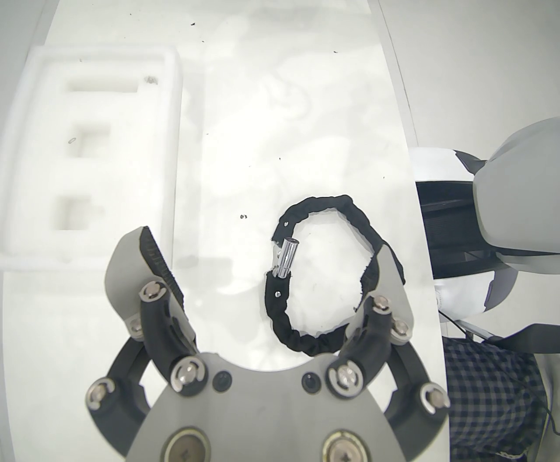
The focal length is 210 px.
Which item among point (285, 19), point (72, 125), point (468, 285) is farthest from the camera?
point (468, 285)

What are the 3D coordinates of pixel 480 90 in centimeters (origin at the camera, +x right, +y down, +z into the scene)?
(149.6, -102.0, 132.3)

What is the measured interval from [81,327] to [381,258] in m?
0.319

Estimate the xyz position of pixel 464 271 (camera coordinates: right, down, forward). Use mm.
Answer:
(606, 111, 613)

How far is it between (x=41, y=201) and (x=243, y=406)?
322 millimetres

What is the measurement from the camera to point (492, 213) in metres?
0.320

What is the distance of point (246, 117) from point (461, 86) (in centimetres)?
185.8

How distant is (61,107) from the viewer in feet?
0.814

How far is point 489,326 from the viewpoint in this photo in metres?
1.028

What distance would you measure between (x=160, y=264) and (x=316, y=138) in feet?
1.033

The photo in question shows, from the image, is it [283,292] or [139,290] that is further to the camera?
[283,292]

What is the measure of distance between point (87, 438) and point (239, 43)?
599 millimetres

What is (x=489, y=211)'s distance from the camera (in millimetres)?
324

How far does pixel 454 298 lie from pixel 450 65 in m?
1.683

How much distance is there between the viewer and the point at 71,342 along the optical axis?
226mm

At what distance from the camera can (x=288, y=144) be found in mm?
322

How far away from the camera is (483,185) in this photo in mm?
335

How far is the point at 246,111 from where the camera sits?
1.052ft

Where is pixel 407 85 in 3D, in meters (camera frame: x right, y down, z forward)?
(0.852, -0.912, 1.208)

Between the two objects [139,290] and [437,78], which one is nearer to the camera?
[139,290]

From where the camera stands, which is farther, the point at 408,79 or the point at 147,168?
the point at 408,79

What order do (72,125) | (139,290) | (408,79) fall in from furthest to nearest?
(408,79), (72,125), (139,290)

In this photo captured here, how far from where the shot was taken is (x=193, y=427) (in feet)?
0.161
